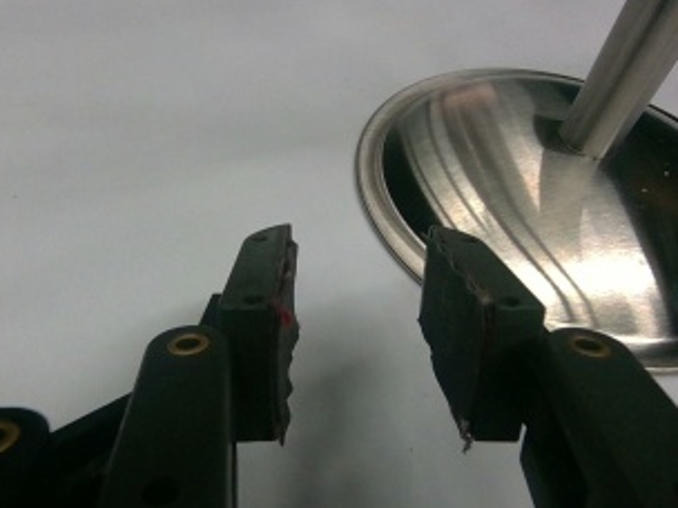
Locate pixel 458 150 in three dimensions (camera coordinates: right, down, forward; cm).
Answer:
(4.4, -3.8, 18.1)

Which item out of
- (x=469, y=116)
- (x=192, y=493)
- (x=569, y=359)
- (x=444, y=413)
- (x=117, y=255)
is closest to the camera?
(x=192, y=493)

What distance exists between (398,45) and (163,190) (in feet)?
0.460

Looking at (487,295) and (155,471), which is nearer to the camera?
(155,471)

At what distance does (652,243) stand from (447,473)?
4.03 inches

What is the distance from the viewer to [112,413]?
62 millimetres

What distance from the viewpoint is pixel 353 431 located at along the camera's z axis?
11.5 cm

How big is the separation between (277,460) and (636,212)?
0.138 meters

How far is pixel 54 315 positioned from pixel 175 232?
0.136 ft

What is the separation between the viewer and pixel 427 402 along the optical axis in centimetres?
12.1

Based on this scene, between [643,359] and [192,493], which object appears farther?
[643,359]

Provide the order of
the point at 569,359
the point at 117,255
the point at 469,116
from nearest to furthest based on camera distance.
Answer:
the point at 569,359
the point at 117,255
the point at 469,116

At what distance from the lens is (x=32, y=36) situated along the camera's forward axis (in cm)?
21.9

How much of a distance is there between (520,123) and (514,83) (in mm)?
30

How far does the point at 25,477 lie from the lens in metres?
0.046

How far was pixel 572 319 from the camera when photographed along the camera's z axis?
0.140 meters

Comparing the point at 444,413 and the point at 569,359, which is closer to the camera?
the point at 569,359

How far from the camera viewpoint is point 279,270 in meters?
0.080

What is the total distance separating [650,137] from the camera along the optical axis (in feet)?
0.612

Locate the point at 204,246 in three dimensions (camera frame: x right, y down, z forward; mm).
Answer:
(-42, -2, 148)

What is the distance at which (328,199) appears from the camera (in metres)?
0.165

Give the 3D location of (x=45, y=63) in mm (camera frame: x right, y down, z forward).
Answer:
(-130, -84, 206)

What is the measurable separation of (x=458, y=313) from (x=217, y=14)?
0.225 m
